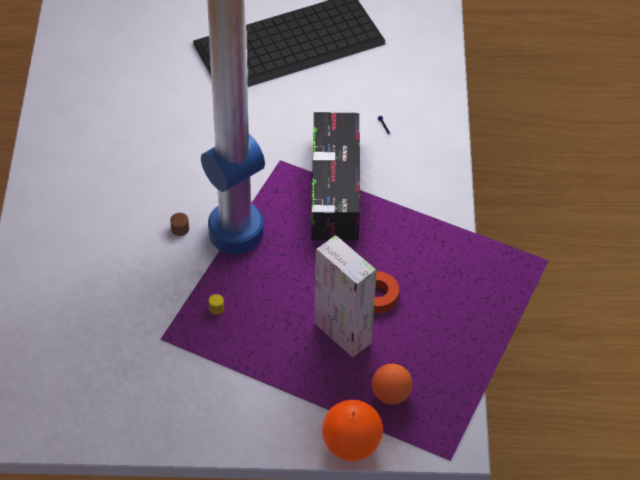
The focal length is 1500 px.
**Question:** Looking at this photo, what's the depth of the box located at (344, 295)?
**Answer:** Approximately 2.08 m

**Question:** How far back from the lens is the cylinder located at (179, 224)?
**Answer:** Approximately 2.29 m

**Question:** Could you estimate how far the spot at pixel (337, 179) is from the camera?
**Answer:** Approximately 2.29 m

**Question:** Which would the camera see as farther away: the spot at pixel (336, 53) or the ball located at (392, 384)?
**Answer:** The spot at pixel (336, 53)

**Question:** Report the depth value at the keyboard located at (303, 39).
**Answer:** Approximately 2.55 m

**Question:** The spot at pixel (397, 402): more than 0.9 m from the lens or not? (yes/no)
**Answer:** Yes

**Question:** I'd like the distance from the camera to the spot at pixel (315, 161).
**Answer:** Approximately 2.31 m

